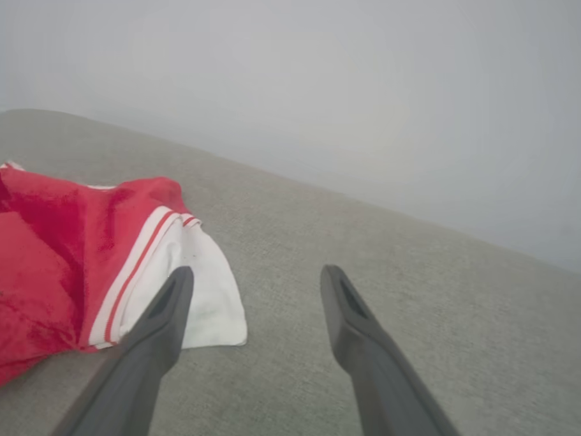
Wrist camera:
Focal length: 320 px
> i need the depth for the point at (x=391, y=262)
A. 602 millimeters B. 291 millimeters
B. 291 millimeters
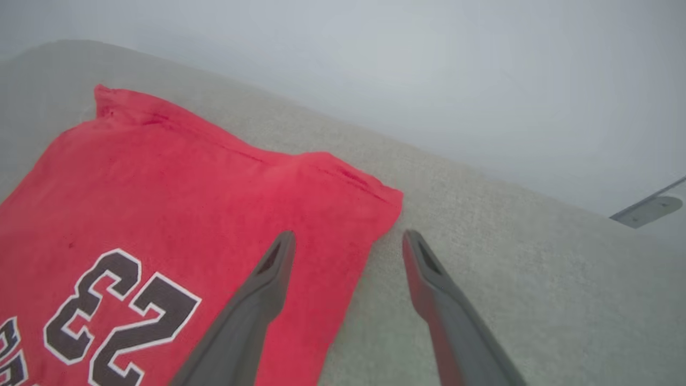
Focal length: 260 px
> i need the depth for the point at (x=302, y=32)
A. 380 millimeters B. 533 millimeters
A. 380 millimeters
